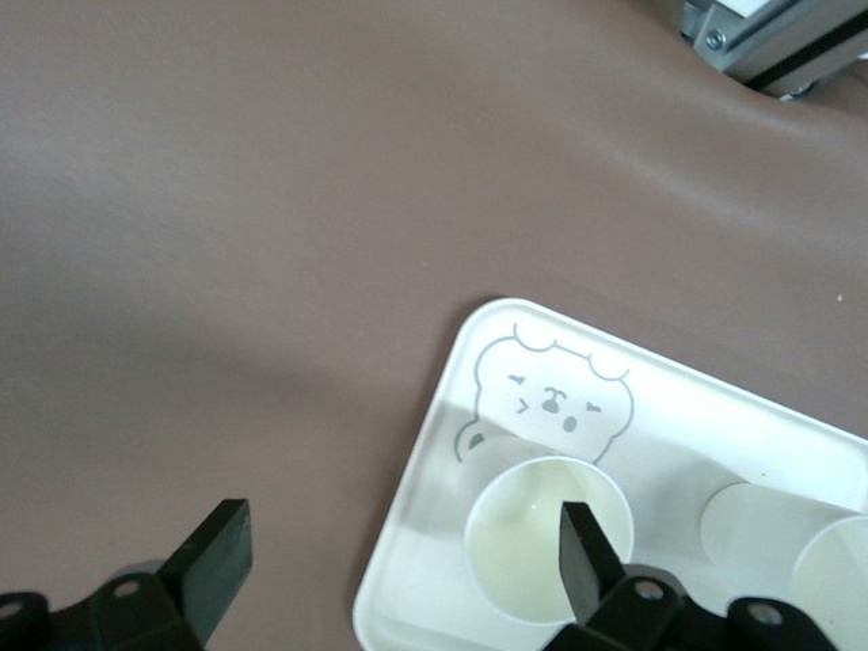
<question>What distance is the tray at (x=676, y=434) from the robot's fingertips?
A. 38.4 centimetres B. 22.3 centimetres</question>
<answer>B. 22.3 centimetres</answer>
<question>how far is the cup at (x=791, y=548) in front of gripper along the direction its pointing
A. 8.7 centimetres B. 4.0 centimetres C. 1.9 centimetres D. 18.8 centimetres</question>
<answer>A. 8.7 centimetres</answer>
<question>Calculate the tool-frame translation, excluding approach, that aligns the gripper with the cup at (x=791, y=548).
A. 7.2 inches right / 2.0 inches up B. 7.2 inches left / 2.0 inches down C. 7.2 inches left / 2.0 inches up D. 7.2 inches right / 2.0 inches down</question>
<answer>D. 7.2 inches right / 2.0 inches down</answer>
